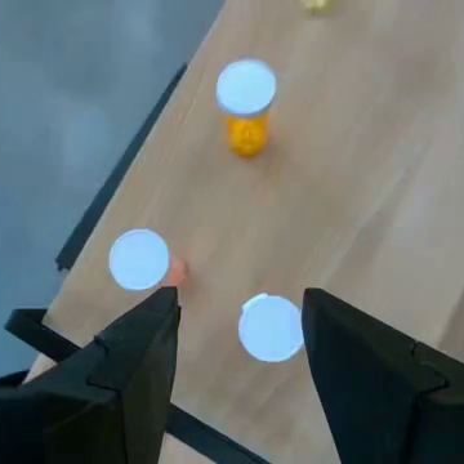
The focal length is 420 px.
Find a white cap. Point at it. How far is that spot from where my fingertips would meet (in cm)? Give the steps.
Where the fingertips would meet: at (249, 308), depth ~ 11.0 cm
White cap: at (139, 255), depth ~ 17.5 cm
Forward = object depth - fingertip depth = 17.5 - 11.0 = 6.5 cm
Right of the fingertips ~ -4.0 cm
Down from the fingertips ~ -1.1 cm
Distance = sqrt(forward**2 + right**2 + down**2) = sqrt(6.5**2 + (-4.0)**2 + (-1.1)**2) = 7.7 cm
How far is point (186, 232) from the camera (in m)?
0.23
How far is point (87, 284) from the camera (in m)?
0.24
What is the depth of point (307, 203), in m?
0.23
